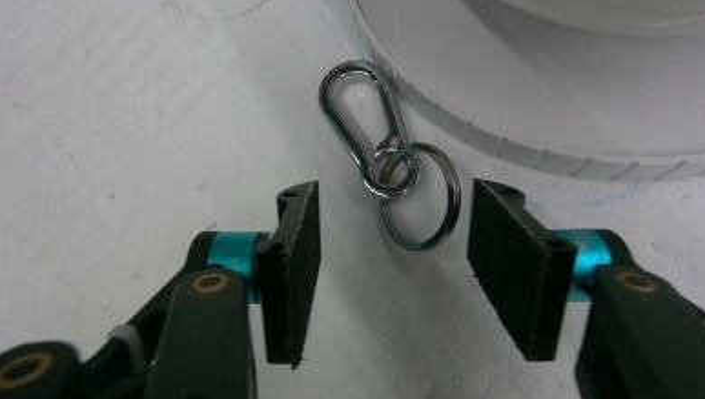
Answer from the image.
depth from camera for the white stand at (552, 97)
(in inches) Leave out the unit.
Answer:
4
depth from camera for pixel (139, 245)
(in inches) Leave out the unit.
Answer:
5
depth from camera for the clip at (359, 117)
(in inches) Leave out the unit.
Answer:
5
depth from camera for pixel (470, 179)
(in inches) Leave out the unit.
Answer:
5
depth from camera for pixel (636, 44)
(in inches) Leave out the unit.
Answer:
4
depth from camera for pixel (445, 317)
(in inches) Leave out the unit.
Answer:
4
